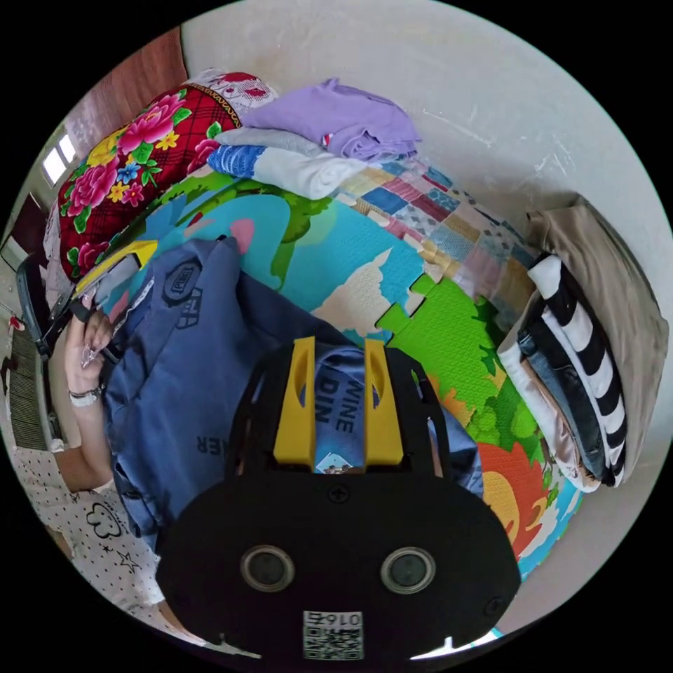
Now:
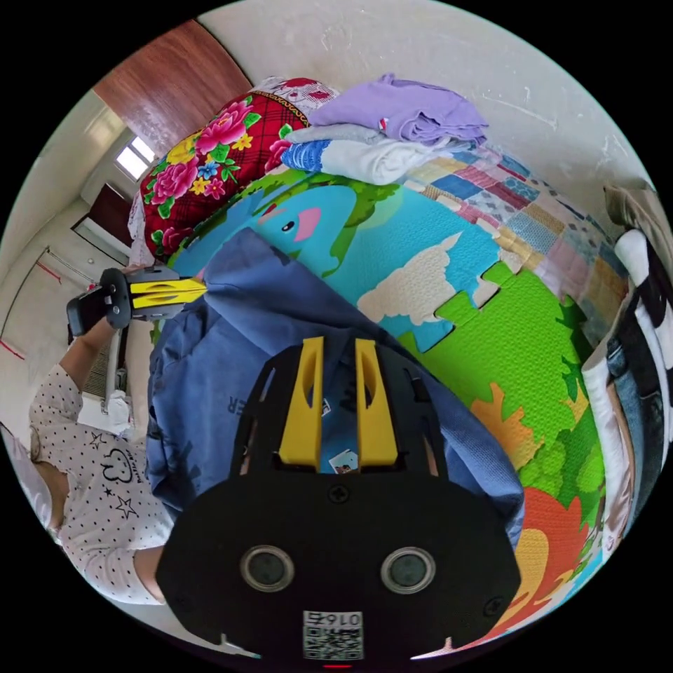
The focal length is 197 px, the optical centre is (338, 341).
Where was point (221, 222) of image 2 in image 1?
[140, 233]
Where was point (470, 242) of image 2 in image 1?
[399, 258]
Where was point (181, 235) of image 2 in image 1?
[97, 252]
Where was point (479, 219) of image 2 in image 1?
[406, 234]
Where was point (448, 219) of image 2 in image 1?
[378, 235]
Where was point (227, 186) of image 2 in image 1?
[146, 190]
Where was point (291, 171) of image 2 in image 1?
[216, 174]
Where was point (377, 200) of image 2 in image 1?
[311, 215]
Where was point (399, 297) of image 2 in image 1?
[344, 313]
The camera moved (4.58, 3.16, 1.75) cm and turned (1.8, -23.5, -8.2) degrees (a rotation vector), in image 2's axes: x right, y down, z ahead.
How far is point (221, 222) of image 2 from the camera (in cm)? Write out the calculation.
Same point in image 1: (140, 233)
Lens distortion: too large to triangulate
Depth ~ 47.7 cm
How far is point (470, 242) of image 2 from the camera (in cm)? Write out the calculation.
Same point in image 1: (399, 258)
Lens distortion: too large to triangulate
Depth ~ 21.5 cm
